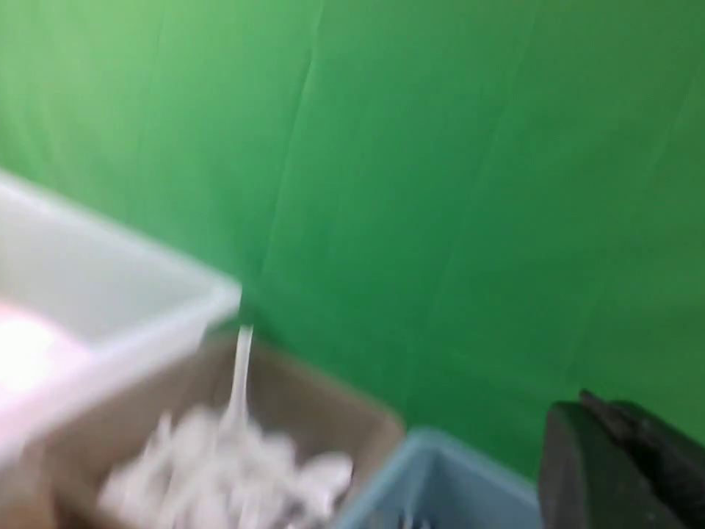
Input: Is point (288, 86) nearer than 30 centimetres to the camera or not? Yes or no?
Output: no
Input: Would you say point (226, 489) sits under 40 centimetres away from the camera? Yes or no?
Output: no
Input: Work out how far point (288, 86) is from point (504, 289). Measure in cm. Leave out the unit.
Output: 29
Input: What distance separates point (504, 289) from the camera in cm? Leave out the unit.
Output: 59
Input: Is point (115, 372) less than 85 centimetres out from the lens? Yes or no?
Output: yes
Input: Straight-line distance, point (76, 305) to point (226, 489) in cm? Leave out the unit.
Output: 34
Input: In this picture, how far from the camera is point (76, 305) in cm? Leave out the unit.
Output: 78
